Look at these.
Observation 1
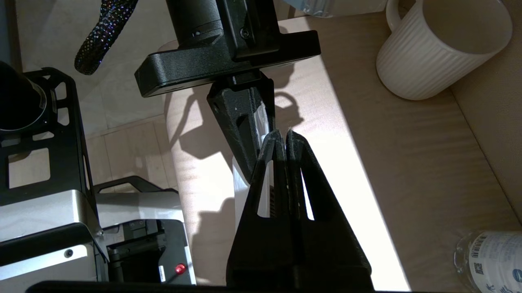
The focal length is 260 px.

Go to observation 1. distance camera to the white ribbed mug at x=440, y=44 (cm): 24
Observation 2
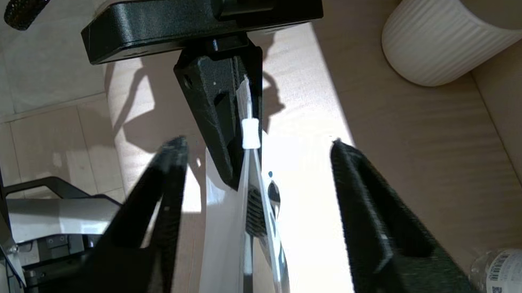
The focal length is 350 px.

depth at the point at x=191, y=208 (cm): 28
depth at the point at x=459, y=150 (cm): 35
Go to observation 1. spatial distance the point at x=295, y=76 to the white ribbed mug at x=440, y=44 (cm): 15
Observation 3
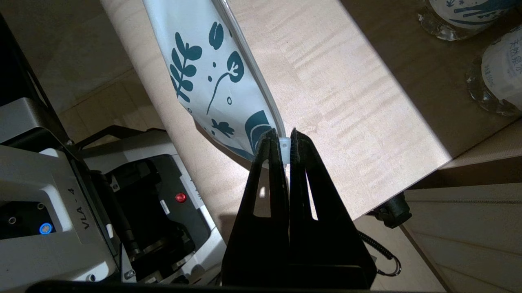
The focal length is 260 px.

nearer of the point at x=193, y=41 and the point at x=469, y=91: point at x=193, y=41
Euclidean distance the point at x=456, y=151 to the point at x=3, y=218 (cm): 56
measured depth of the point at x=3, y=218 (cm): 36
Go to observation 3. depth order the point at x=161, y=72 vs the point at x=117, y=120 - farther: point at x=117, y=120
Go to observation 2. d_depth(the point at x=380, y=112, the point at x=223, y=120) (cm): 15
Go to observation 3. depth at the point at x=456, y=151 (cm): 23
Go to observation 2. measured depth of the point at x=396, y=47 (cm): 34
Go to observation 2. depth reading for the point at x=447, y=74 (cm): 33
